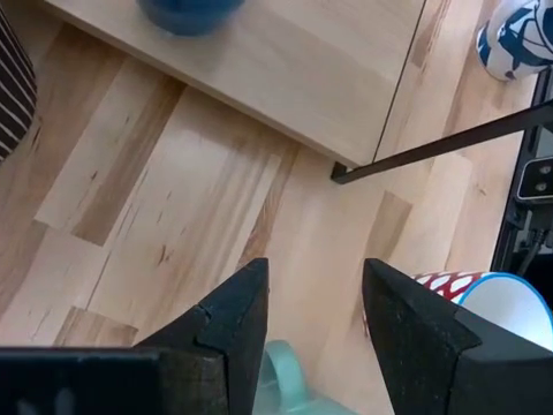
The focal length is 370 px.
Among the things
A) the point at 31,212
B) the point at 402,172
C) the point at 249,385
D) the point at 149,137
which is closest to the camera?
the point at 249,385

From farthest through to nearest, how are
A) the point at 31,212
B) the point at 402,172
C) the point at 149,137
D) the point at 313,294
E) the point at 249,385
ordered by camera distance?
1. the point at 402,172
2. the point at 313,294
3. the point at 149,137
4. the point at 31,212
5. the point at 249,385

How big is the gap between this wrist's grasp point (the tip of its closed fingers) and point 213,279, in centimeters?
17.1

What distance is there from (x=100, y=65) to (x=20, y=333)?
0.18 m

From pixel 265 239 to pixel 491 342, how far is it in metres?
0.23

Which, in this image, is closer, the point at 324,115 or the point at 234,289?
the point at 234,289

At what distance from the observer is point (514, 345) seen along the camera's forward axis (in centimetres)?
5.8

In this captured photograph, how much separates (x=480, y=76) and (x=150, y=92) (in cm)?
32.0

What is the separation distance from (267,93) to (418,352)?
0.21 metres

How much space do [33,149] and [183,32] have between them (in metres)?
0.12

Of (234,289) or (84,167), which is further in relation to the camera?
(84,167)

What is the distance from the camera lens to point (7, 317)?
227mm

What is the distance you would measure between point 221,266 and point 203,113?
0.373 ft

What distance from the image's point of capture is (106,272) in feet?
0.81

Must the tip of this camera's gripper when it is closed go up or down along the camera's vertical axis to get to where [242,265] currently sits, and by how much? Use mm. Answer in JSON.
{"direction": "down", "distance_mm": 23}

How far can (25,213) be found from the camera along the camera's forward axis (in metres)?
0.24

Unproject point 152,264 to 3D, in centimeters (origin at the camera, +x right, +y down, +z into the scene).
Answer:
(-8.4, 3.9, 25.6)

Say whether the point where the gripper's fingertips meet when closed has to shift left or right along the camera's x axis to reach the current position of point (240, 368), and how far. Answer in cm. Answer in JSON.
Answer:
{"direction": "left", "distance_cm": 2.0}

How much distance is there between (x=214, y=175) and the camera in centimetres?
27.6

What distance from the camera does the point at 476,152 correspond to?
360mm

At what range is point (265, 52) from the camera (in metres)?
0.25

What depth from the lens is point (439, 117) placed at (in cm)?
35.0

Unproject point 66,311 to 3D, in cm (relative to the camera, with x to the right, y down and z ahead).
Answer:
(-13.2, 6.6, 23.7)

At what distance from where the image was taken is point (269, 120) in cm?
24.9

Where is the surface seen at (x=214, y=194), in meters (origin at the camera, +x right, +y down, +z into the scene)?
(-0.045, -0.010, 0.275)

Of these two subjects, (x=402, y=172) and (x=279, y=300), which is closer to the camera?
(x=279, y=300)

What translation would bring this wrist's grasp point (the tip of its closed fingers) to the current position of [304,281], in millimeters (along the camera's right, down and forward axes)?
(9, 38, 180)
